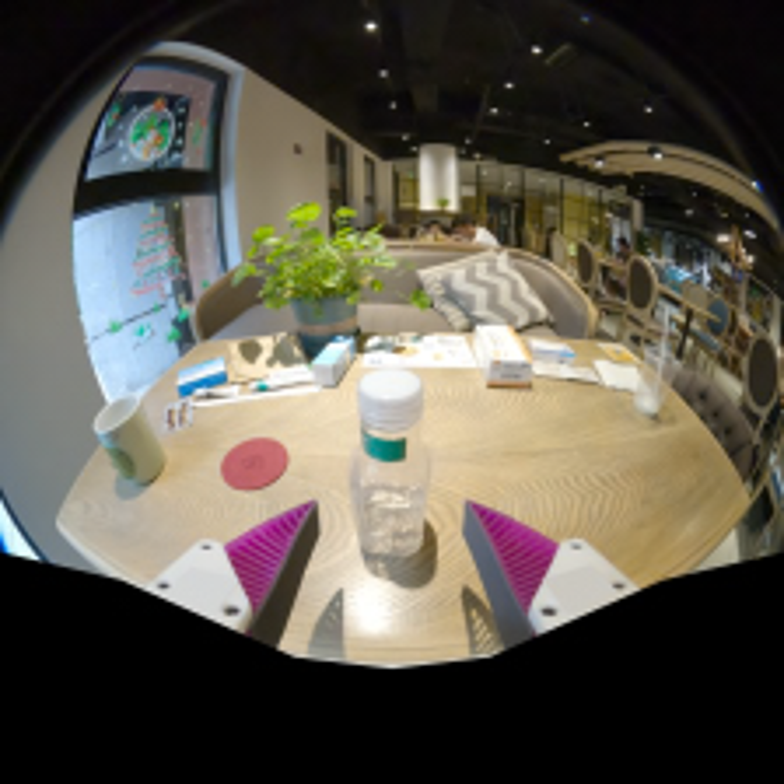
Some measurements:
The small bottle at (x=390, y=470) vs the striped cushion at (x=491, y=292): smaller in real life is the small bottle.
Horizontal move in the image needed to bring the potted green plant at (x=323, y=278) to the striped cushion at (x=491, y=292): right.
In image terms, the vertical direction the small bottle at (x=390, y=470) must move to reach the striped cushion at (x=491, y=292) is up.
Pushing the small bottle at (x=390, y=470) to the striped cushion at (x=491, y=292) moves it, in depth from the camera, farther
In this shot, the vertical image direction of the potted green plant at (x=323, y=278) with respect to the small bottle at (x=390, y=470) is up.
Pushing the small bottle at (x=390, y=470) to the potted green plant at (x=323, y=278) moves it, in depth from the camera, farther
